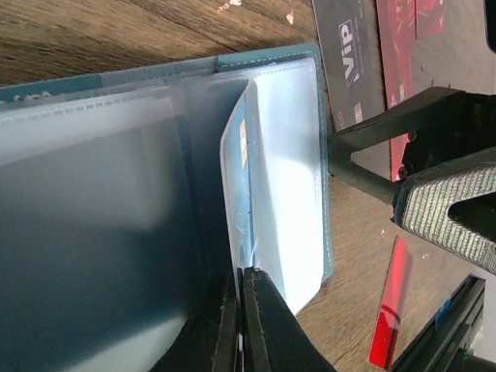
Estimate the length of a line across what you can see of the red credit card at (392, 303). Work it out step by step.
Physical span ≈ 8.7 cm
Edges: (379, 366), (405, 244)
Apparent span = √((405 − 379)² + (366 − 244)²) = 125 px
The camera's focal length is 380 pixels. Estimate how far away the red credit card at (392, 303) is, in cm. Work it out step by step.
Depth = focal length × physical span ÷ apparent span = 380 × 8.7 ÷ 125 = 26.4 cm
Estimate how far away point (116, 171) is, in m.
0.083
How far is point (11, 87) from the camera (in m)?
0.071
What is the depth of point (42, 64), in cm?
7.7
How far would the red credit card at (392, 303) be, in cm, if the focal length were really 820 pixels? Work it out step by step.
Depth = focal length × physical span ÷ apparent span = 820 × 8.7 ÷ 125 = 57.1 cm
